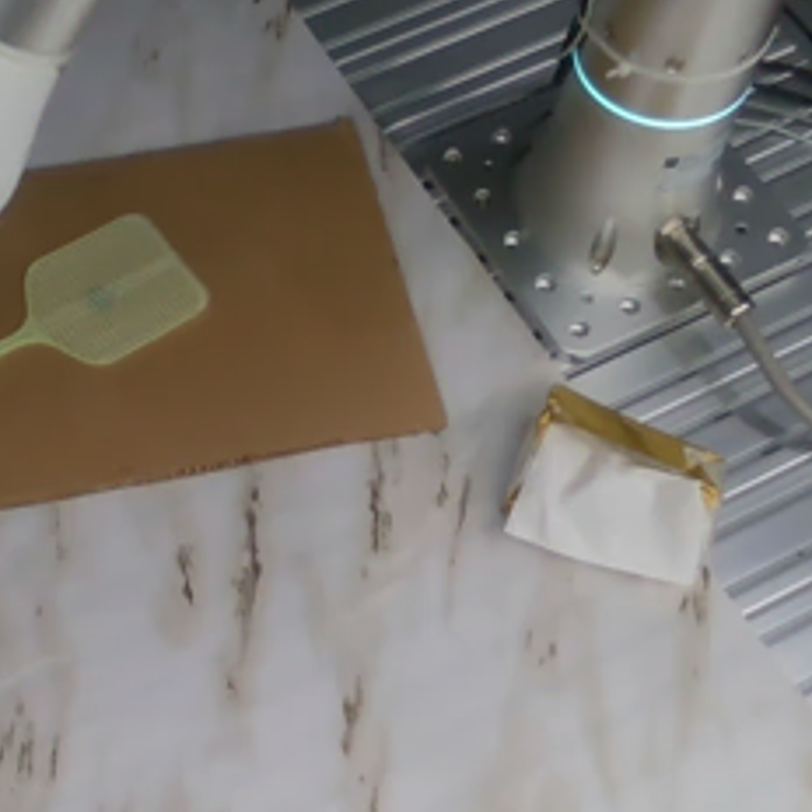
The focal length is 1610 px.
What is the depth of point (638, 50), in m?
1.040
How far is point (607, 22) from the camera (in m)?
1.046
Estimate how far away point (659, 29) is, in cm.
101.8
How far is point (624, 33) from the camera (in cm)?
103.7
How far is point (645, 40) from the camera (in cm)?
103.0
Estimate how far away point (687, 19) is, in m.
1.004
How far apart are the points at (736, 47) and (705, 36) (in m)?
0.030
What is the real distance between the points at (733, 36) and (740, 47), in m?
0.017
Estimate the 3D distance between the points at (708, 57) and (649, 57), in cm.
3.7
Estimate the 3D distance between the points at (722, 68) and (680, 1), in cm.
7.1
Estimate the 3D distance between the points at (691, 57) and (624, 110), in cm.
6.6
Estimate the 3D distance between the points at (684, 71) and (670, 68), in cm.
1.0
